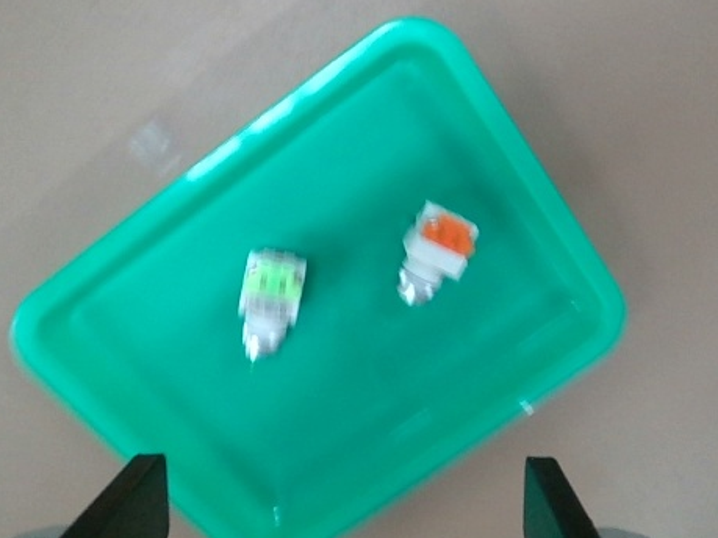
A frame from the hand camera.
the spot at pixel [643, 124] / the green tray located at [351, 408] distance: 0.28m
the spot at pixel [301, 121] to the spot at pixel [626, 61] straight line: 0.21m
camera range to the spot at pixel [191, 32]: 0.36m
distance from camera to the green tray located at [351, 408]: 0.45m
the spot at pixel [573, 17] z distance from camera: 0.37m
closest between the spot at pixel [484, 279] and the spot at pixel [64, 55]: the spot at pixel [64, 55]
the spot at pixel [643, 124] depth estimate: 0.39m
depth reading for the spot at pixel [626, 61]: 0.38m
